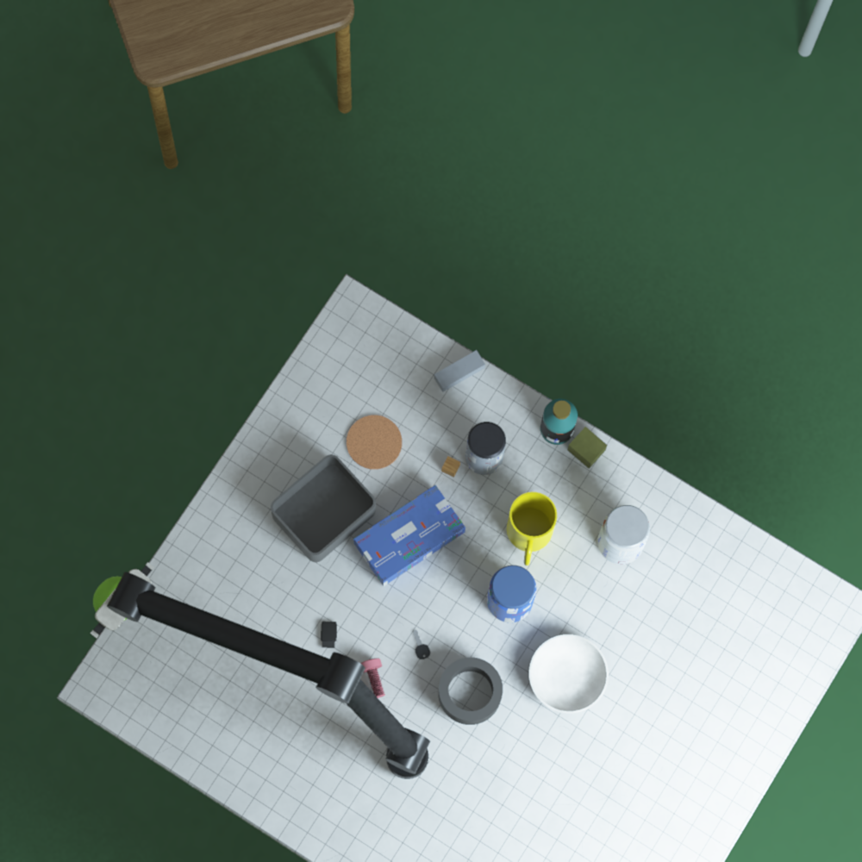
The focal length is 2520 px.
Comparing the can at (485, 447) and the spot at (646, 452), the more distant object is the spot at (646, 452).
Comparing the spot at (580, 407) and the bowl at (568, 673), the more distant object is the spot at (580, 407).
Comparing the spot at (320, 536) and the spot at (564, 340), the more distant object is the spot at (564, 340).
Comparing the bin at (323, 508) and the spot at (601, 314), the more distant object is the spot at (601, 314).
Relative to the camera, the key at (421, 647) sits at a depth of 4.32 metres.
